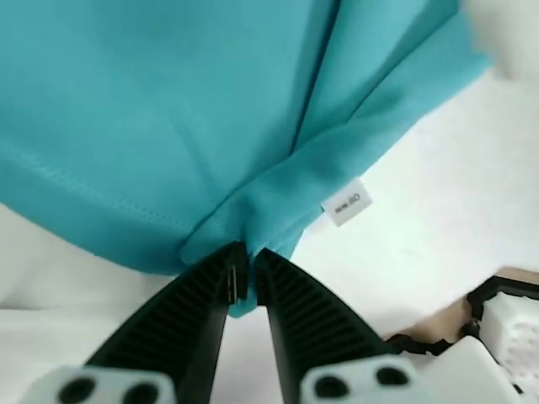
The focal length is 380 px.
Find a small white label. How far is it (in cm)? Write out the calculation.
Position in the image: (347, 203)
Opposite edges: (329, 216), (365, 189)
Span in pixels = sqrt((365 - 329)**2 + (216 - 189)**2) = 45 px
Real span ~ 1.7 cm
Distance = focal length * real span / span in pixels = 380 * 1.7 / 45 = 14.4 cm
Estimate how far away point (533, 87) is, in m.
0.14
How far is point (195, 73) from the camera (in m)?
0.12
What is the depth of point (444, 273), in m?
0.18
